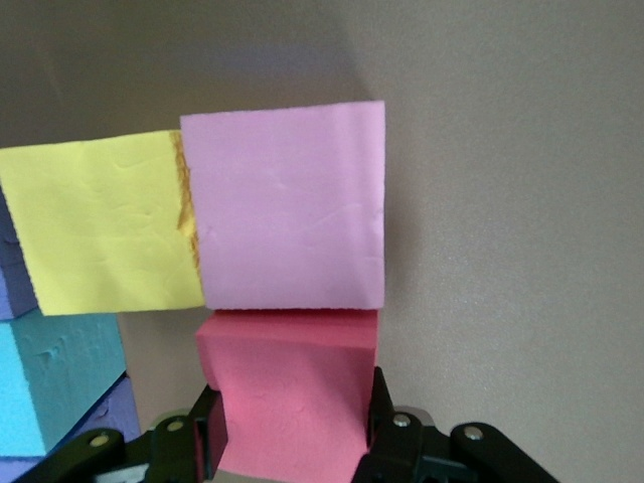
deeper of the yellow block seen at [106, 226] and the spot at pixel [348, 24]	The spot at pixel [348, 24]
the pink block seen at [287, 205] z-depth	0.116 m
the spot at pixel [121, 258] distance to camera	0.128 m
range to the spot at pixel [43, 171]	0.124 m
